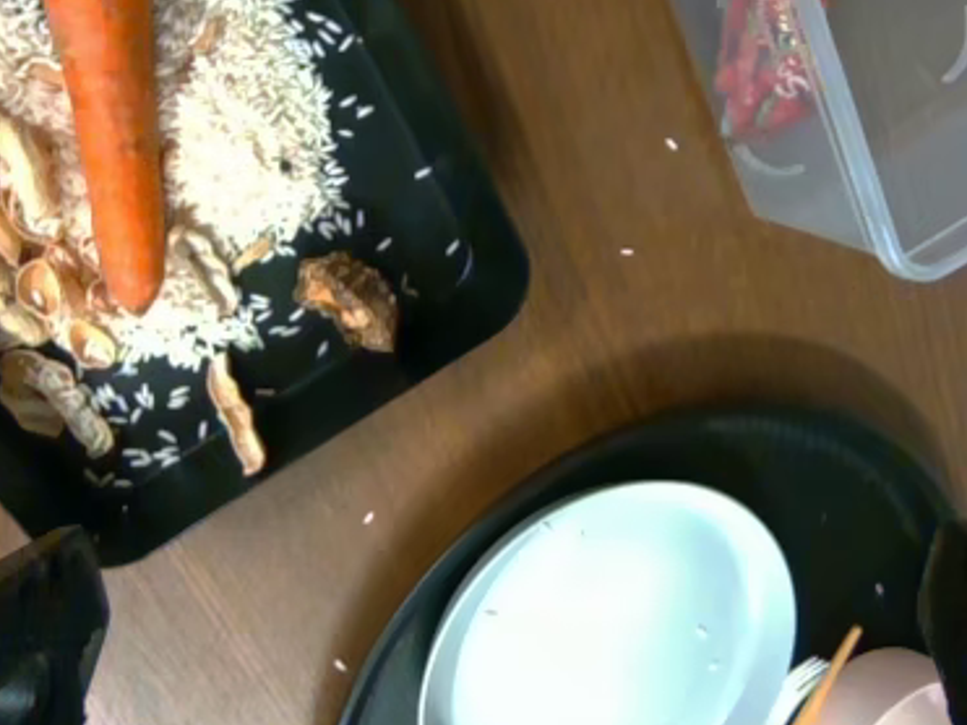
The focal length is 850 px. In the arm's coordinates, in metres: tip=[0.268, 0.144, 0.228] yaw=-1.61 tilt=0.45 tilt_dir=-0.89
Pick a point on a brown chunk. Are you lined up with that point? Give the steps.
Brown chunk: pixel (342, 293)
Going straight down, the gripper lands at: (299, 261)
Offset right in the picture ≈ 0.013 m
Offset up in the picture ≈ -0.010 m
Picture right, in the arm's axes = (cos(yaw), sin(yaw)) = (cos(-1.61), sin(-1.61)) = (-0.039, -0.999)
Picture up, in the arm's axes = (-sin(yaw), cos(yaw)) = (0.999, -0.039)
Move = offset right * picture right + offset up * picture up = 0.013 * (-0.039, -0.999) + (-0.010) * (0.999, -0.039) = (-0.010, -0.013) m
Target = tip + move = (0.268, 0.144) + (-0.010, -0.013) = (0.258, 0.131) m
Distance to move = sqrt((-0.010)^2 + (-0.013)^2) = 0.016 m
Lined up (within 0.02 m)? 0.016 < 0.02, so yes
